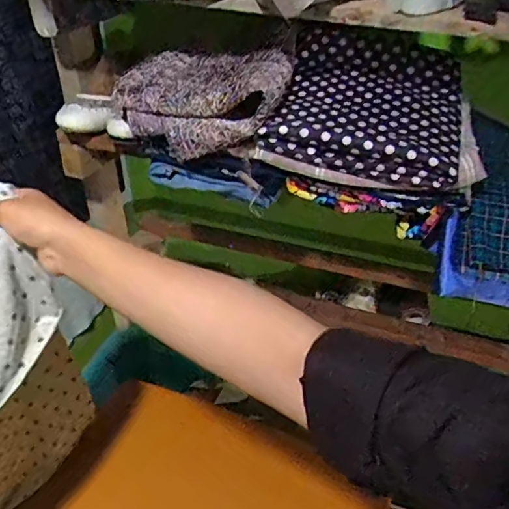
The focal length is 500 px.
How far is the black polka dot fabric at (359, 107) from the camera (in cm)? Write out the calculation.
Edges: (245, 143), (485, 176)
Real size: about 31.3 cm
Size in pixels = sqrt((485 - 245)^2 + (176 - 143)^2) = 242 px
Distance = focal length * real size / size in pixels = 500 * 31.3 / 242 = 64.7 cm
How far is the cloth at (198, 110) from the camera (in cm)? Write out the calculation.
Edges: (111, 95), (286, 89)
Real size: about 23.5 cm
Size in pixels = sqrt((286 - 111)^2 + (95 - 89)^2) = 175 px
Distance = focal length * real size / size in pixels = 500 * 23.5 / 175 = 67.1 cm
